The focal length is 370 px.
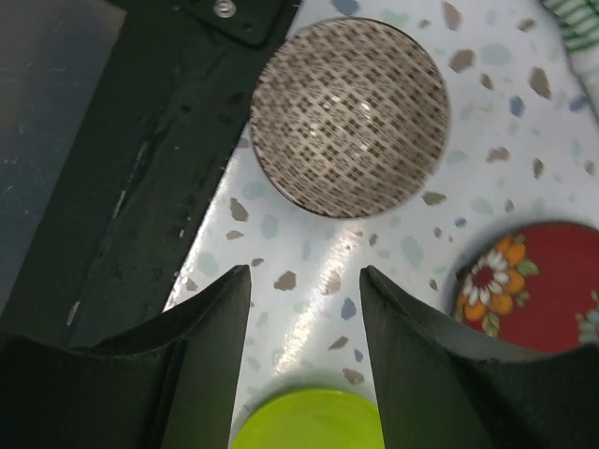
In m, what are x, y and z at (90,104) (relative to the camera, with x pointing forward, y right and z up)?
(0.271, -0.161, 0.094)

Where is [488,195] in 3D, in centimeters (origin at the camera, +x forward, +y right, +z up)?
(30.0, 14.8, 2.8)

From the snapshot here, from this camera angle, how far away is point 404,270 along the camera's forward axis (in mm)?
304

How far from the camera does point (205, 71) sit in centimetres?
27.5

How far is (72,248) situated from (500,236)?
344mm

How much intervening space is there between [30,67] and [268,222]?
8.13 inches

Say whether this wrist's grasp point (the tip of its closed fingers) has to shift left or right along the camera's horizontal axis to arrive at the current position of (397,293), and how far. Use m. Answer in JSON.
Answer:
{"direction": "right", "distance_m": 0.029}

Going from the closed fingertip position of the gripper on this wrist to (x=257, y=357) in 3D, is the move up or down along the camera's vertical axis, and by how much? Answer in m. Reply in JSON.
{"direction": "down", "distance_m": 0.089}

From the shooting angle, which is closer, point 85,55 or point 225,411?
point 225,411

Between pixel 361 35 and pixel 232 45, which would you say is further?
pixel 232 45

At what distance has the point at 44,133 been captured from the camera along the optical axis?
0.272 meters

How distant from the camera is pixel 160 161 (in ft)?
0.922

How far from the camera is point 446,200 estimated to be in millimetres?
299

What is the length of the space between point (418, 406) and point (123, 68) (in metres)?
0.296

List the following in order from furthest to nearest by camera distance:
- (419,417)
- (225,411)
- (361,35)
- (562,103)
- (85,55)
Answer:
(562,103) → (85,55) → (361,35) → (225,411) → (419,417)

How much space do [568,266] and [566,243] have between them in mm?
22

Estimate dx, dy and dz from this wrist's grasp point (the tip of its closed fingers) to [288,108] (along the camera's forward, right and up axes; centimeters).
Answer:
(9.9, -1.1, 10.0)

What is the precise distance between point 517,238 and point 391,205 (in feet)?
0.450

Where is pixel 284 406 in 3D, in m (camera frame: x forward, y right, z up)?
(0.303, -0.018, -0.146)

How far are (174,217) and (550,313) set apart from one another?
0.321 meters

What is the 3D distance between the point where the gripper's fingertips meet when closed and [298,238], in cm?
14.8

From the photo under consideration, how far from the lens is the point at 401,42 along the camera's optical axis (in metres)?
0.212

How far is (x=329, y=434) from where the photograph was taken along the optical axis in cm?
31.4

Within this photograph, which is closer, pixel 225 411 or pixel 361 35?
pixel 225 411

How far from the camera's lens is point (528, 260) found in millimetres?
300

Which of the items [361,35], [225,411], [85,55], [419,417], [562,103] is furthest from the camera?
[562,103]

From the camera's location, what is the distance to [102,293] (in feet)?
0.951
